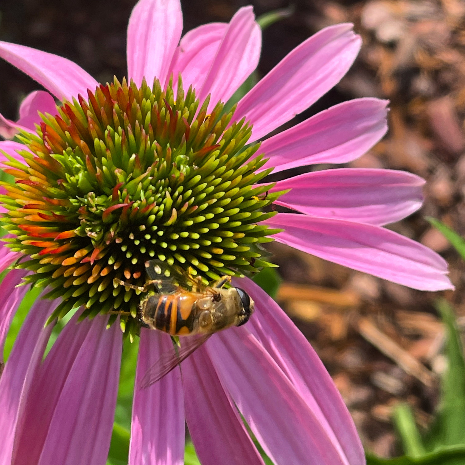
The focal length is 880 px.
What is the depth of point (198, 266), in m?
0.117
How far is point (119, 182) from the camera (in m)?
0.116
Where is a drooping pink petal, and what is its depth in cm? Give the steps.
Location: (364, 249)
Edges: (267, 220), (452, 285)
Apparent span = sqrt((452 - 267)^2 + (285 - 220)^2) = 196 px
Actual span ≈ 2.7 cm
Depth = focal length * actual span / apparent span = 880 * 2.7 / 196 = 12.1 cm
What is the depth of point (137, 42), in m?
0.133
